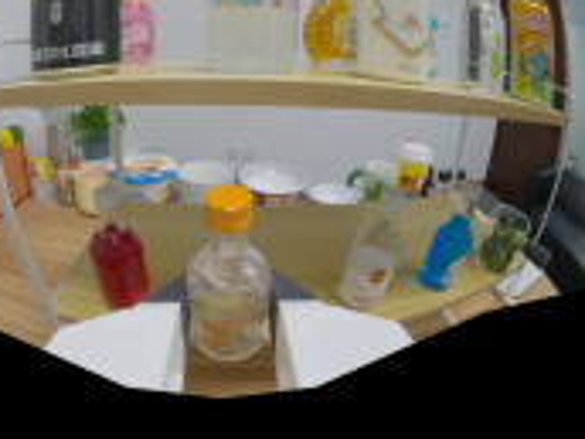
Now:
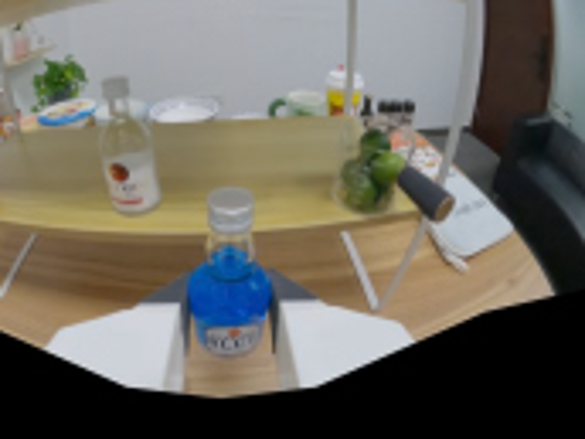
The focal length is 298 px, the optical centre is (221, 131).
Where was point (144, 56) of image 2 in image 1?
hidden
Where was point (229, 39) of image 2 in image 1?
hidden
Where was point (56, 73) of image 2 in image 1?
[94, 113]
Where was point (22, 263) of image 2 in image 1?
hidden
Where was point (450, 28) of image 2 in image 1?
hidden
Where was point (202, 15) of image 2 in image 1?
hidden
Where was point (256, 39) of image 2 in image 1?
hidden
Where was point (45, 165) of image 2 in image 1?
hidden
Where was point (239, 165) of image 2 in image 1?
[410, 249]
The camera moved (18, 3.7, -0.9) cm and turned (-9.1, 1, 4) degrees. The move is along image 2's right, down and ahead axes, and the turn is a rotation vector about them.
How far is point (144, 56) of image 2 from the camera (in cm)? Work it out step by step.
Match in image 1: hidden, so can't triangulate
Depth by eye ≈ 197.0 cm
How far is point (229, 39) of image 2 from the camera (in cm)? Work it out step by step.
Match in image 1: hidden, so can't triangulate
Depth by eye ≈ 193.1 cm
